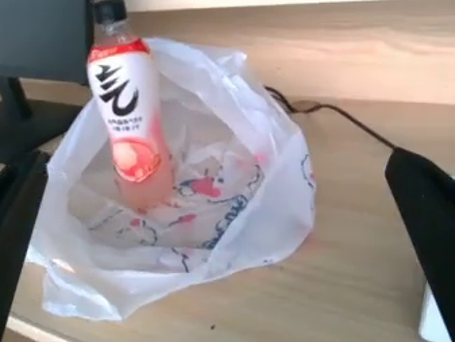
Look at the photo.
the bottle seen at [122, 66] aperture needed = 2 inches
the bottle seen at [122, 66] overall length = 8 inches
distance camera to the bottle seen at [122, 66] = 16 inches
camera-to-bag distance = 15 inches
